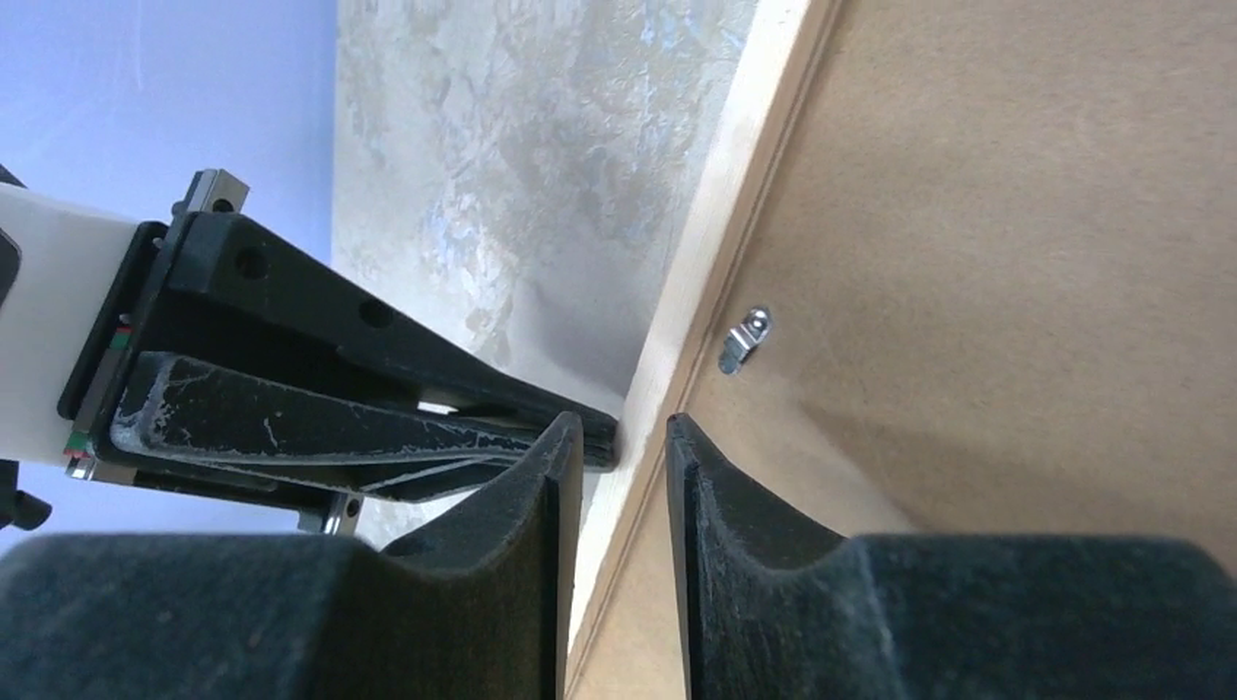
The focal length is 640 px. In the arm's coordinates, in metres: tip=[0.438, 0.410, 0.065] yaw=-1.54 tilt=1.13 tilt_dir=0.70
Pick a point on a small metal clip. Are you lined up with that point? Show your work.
Small metal clip: pixel (749, 334)
Going straight down, the gripper lands at: (739, 407)
Gap right in the picture ~ 0.005 m
Gap up in the picture ~ 0.020 m
Picture right, in the arm's axes = (cos(yaw), sin(yaw)) = (cos(-1.54), sin(-1.54)) = (0.031, -1.000)
Picture up, in the arm's axes = (-sin(yaw), cos(yaw)) = (1.000, 0.031)
Move = gap right * picture right + gap up * picture up = 0.005 * (0.031, -1.000) + 0.020 * (1.000, 0.031) = (0.020, -0.004) m
Goal = tip + move = (0.438, 0.410) + (0.020, -0.004) = (0.458, 0.406) m
Length of the move = sqrt(0.020**2 + (-0.004)**2) = 0.02040 m
Lined up (within 0.02 m)? 0.02040 >= 0.02, so no
